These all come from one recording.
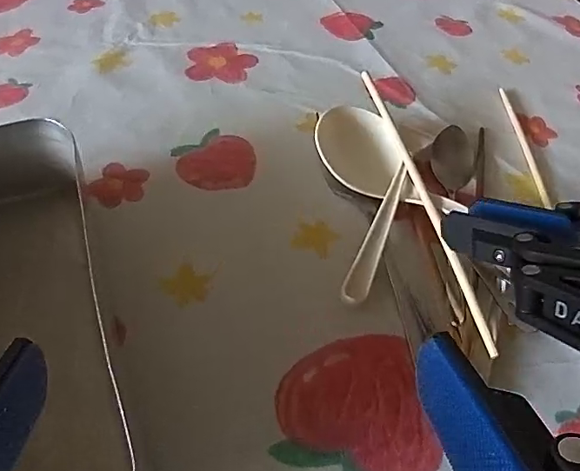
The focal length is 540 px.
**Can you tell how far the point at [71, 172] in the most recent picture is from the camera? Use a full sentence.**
Judging by eye, the point at [71, 172] in the most recent picture is 274 millimetres from the camera.

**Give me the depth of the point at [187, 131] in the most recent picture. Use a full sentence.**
The depth of the point at [187, 131] in the most recent picture is 333 millimetres.

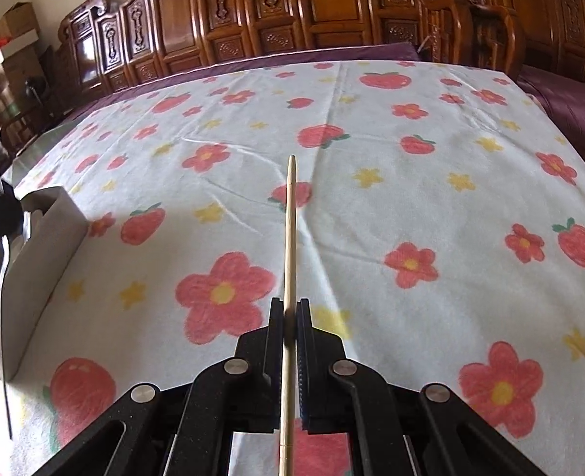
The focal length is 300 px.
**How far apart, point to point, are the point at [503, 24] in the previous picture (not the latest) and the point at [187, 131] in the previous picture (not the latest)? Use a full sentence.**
Measured point to point, the point at [503, 24] in the previous picture (not the latest) and the point at [187, 131] in the previous picture (not the latest) are 331 millimetres apart.

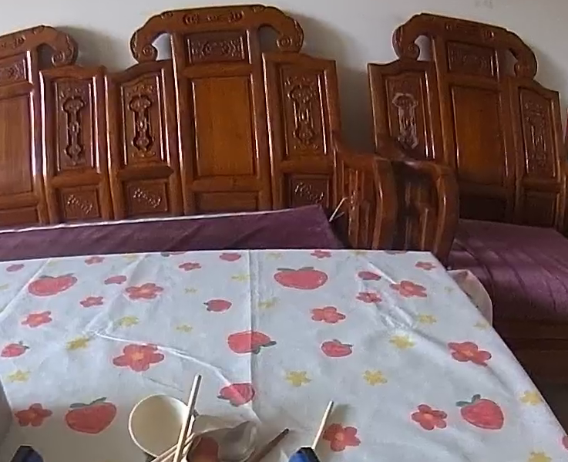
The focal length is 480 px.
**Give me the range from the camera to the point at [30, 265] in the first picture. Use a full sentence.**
From where the picture was taken, the point at [30, 265] in the first picture is about 259 millimetres away.

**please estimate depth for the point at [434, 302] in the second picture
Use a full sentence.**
The point at [434, 302] in the second picture appears at a camera distance of 158 millimetres.

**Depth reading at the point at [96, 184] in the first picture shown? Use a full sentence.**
The camera's distance to the point at [96, 184] in the first picture shown comes out to 299 millimetres.

